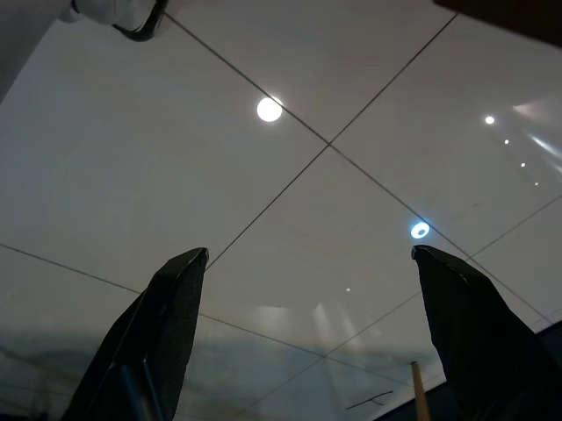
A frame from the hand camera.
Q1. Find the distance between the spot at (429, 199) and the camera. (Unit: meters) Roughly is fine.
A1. Depth: 0.77 meters.

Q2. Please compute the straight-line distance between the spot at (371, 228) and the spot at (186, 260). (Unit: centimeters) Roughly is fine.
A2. 73 centimeters or so.

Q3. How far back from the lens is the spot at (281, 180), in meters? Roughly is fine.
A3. The camera is 0.71 meters from the spot at (281, 180).

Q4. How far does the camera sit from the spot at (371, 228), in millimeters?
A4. It's 793 millimeters away.

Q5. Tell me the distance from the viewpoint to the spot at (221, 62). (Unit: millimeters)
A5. The camera is 566 millimeters from the spot at (221, 62).

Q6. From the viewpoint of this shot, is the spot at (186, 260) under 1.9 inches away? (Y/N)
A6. N.

